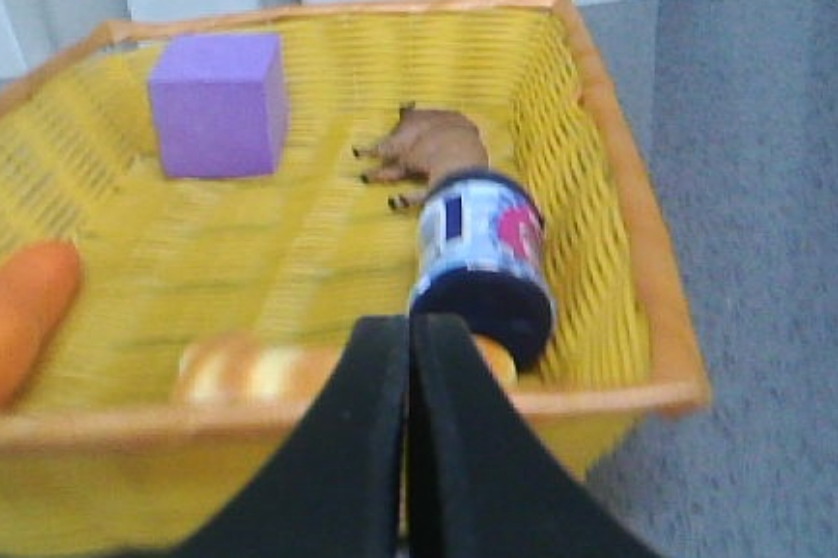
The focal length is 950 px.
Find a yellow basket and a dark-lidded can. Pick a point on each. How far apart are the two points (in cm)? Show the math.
Yellow basket: at (99, 466), depth ≈ 22.5 cm
Dark-lidded can: at (481, 224), depth ≈ 32.6 cm
Gap in the image plane ≈ 10.9 cm
Depth gap = 32.6 - 22.5 = 10.1 cm
Straight-line distance = √(gap in the image plane² + depth gap²) = √(10.9² + 10.1²) = 14.9 cm
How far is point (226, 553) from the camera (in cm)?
6.6
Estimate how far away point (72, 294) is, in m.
0.398
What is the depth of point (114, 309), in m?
0.395
